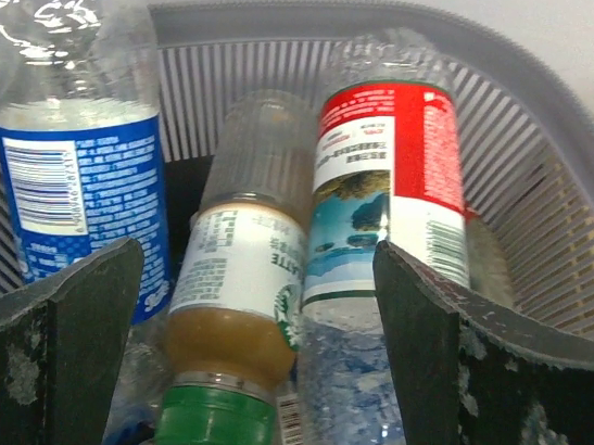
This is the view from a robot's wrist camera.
Give me the fingertip distance to the bottle seen at 234,317. [m] Answer: 0.035 m
